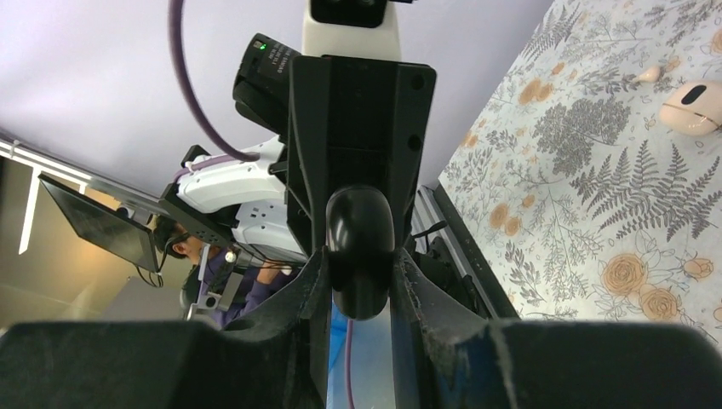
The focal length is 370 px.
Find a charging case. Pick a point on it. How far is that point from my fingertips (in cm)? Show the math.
Where the fingertips would meet: pixel (362, 254), depth ~ 14.9 cm
Charging case: pixel (690, 112), depth ~ 31.1 cm
Ahead = object depth - fingertip depth = 31.1 - 14.9 = 16.2 cm
Right of the fingertips ~ 28.0 cm
Down from the fingertips ~ -10.0 cm
Total distance = sqrt(ahead**2 + right**2 + down**2) = sqrt(16.2**2 + 28.0**2 + (-10.0)**2) = 33.9 cm
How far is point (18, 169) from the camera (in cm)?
238.2
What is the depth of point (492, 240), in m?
0.527
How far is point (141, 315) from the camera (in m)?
2.250
